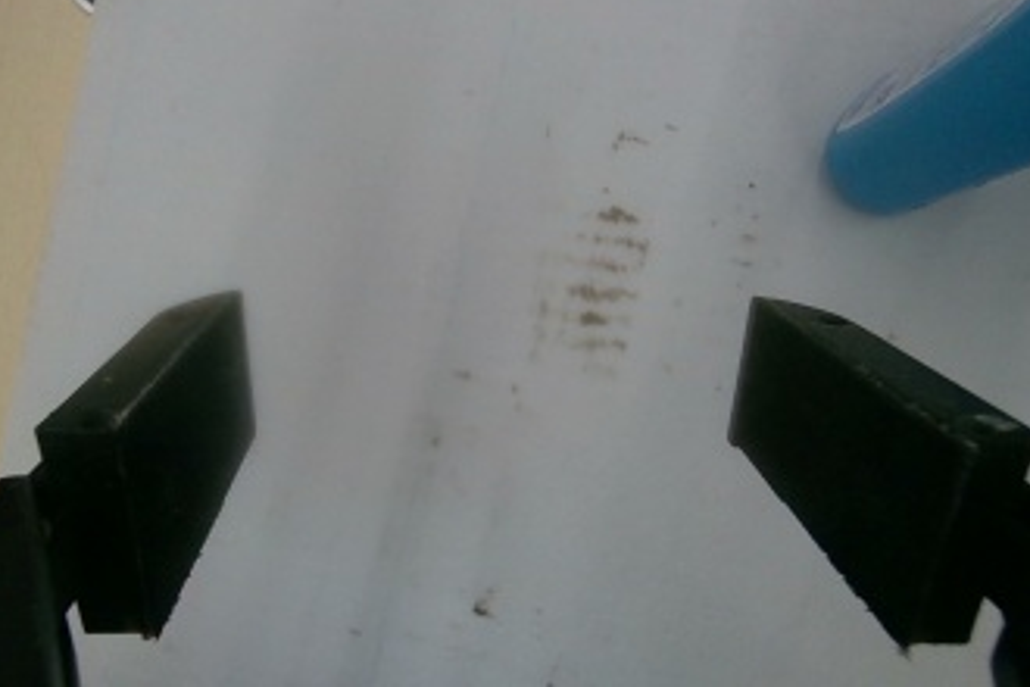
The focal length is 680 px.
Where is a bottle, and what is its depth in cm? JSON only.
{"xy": [966, 107], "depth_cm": 18.9}
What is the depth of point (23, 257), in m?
0.35
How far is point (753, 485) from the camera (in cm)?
27.9
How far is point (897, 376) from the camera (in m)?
0.07
